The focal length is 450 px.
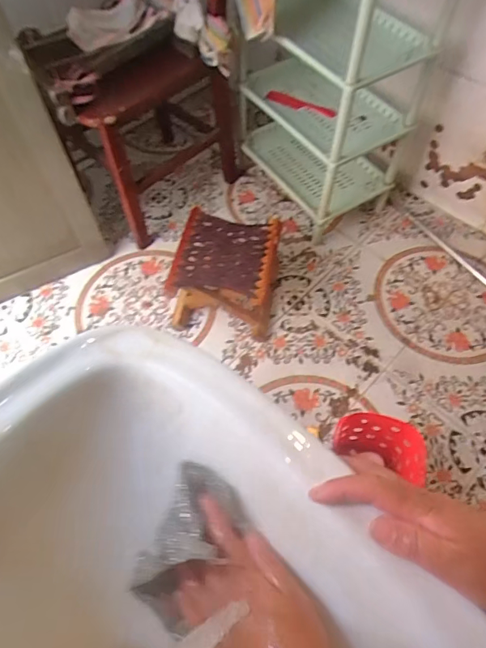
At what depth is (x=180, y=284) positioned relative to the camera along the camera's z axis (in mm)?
1052

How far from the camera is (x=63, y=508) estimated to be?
376mm

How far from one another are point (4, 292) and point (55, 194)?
337 mm

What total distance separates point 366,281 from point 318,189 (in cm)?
31.2

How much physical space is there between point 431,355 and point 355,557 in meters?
0.941

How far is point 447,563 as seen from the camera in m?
0.287

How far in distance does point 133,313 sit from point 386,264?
2.418ft

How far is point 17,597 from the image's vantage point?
0.343 m

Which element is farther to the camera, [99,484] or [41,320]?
[41,320]

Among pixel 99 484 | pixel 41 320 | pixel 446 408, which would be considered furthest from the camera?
pixel 41 320

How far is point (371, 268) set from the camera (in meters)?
1.303

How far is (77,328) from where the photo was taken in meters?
1.204

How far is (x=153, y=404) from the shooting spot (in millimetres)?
395

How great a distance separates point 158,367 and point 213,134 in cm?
117.5

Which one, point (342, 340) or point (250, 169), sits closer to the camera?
point (342, 340)

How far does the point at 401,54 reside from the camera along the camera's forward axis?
103.8 centimetres

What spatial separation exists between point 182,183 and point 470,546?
1320mm

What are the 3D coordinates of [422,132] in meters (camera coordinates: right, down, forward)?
(0.511, -0.547, 1.269)

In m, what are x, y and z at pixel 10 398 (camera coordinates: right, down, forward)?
(-0.189, 0.061, 0.362)

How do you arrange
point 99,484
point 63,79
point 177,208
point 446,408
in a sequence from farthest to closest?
point 177,208 > point 446,408 > point 63,79 > point 99,484

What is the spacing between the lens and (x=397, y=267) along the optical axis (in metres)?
1.304

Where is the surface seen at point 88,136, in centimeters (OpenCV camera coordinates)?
(-38.3, -46.3, 110.0)
